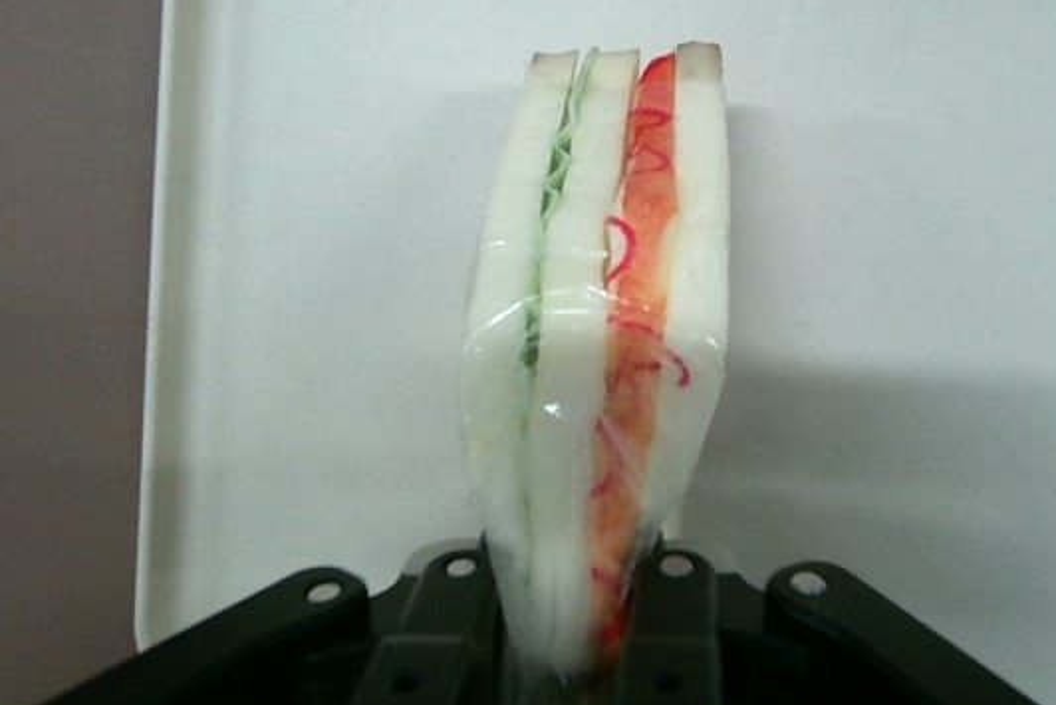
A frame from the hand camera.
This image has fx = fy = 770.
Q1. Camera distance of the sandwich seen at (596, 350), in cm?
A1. Around 12.5 cm.

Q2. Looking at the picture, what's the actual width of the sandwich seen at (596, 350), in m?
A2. Around 0.044 m.

